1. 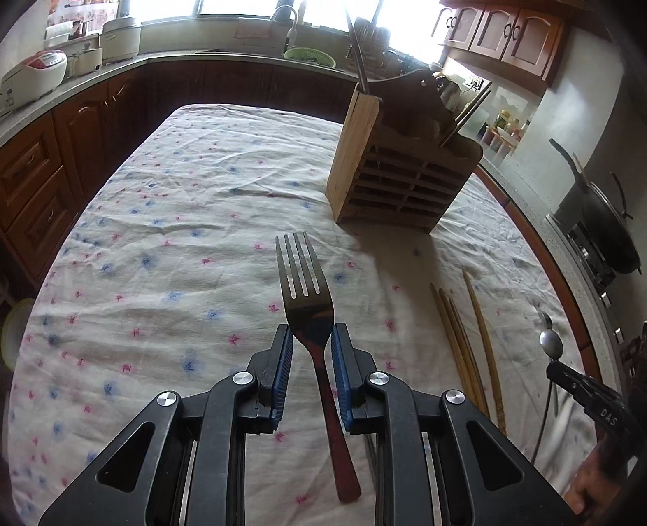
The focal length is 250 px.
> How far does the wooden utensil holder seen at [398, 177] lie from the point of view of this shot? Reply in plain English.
Along the camera's viewing axis, the wooden utensil holder seen at [398, 177] is 241 mm out.
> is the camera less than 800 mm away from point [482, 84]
no
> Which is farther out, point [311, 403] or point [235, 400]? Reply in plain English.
Looking at point [311, 403] and point [235, 400], the one further back is point [311, 403].
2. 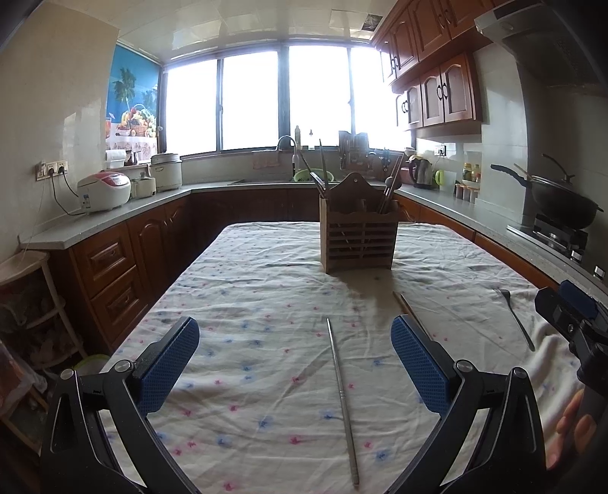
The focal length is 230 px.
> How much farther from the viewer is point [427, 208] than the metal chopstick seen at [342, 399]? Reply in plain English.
Point [427, 208] sits deeper in the scene than the metal chopstick seen at [342, 399], by 818 mm.
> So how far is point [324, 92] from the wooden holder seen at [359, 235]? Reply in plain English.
The actual distance between point [324, 92] and the wooden holder seen at [359, 235] is close to 2143 mm.
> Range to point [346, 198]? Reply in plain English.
In camera coordinates, point [346, 198] has a depth of 455 mm.
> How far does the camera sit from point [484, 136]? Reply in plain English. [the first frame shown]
The image puts point [484, 136] at a depth of 981 mm.
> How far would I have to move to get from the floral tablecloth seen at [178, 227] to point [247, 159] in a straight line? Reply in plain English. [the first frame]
The 3D distance between the floral tablecloth seen at [178, 227] and point [247, 159] comes to 152 mm.
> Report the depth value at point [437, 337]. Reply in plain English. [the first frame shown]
The distance between the camera and point [437, 337] comes out to 212 mm.
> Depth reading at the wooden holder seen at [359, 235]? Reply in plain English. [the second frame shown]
Judging by eye, the wooden holder seen at [359, 235] is 424 mm from the camera.
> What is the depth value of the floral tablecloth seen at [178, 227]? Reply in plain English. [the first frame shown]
Seen from the camera, the floral tablecloth seen at [178, 227] lies at a depth of 206 mm.
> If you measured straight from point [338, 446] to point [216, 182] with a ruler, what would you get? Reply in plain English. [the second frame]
The segment joining point [338, 446] and point [216, 182] has a length of 2092 mm.
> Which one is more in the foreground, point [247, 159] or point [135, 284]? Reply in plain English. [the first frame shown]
The nearer to the camera, of point [247, 159] and point [135, 284], is point [135, 284].
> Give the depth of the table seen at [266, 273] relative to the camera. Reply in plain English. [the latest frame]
The camera is separated from the table seen at [266, 273] by 441 mm.
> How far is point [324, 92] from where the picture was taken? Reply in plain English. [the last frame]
From where the picture was taken, point [324, 92] is about 1928 mm away.
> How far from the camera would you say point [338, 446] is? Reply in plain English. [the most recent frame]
Judging by eye, point [338, 446] is 141 mm from the camera.
